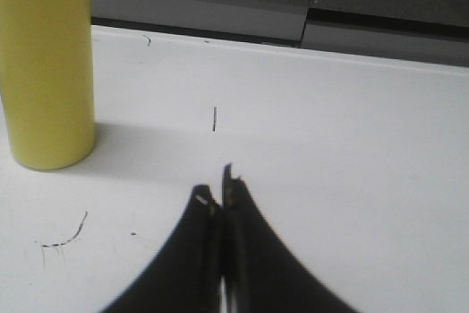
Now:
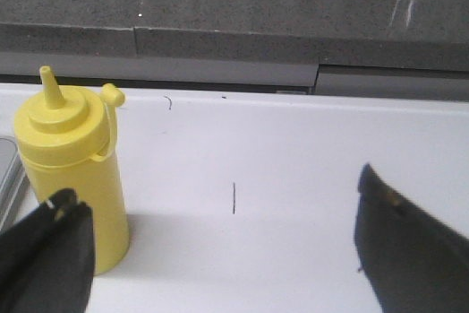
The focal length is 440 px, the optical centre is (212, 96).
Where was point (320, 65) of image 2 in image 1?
[309, 12]
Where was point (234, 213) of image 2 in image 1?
[213, 130]
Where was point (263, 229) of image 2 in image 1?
[245, 146]
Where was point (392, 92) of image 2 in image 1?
[380, 51]
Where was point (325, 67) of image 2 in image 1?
[313, 17]
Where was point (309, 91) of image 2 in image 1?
[295, 45]
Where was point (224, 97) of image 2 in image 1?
[207, 41]
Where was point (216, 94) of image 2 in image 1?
[199, 39]
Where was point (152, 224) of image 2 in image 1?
[122, 133]
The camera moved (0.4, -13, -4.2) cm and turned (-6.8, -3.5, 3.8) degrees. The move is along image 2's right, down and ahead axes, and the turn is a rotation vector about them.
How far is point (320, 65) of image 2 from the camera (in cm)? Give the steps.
Match in image 1: (309, 12)
Lens distortion: small
Without the rotation = (309, 12) rotated by (6.8, 3.5, -3.8) degrees = (333, -53)
Disparity in y = -53 − 65 = -118 px
Pixels from centre = -53 − 96 = -149 px
Depth = (focal length × move down − pixels from centre × move ahead) / disparity = (440 × (-13) − (-149) × (-4.2)) / (-118) = (-5720 − 625.8) / (-118) = -6345.8 / (-118) = 53.8 cm
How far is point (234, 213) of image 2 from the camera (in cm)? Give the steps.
Match in image 1: (213, 130)
Lens distortion: small
Without the rotation = (213, 130) rotated by (6.8, 3.5, -3.8) degrees = (240, 77)
Disparity in y = 77 − 213 = -136 px
Pixels from centre = 77 − 96 = -19 px
Depth = (focal length × move down − pixels from centre × move ahead) / disparity = (440 × (-13) − (-19) × (-4.2)) / (-136) = (-5720 − 79.8) / (-136) = -5799.8 / (-136) = 42.6 cm
